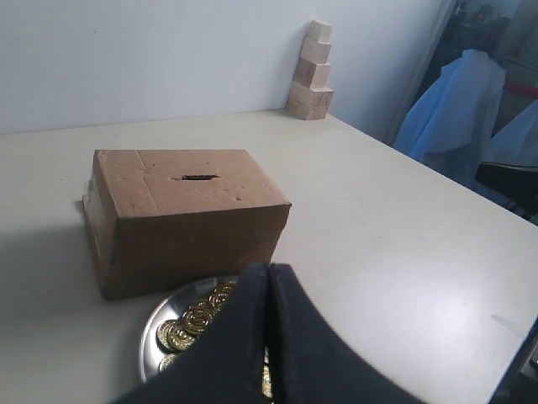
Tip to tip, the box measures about 22.1 centimetres.
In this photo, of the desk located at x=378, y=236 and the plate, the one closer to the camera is the plate.
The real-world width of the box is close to 15.6 centimetres.
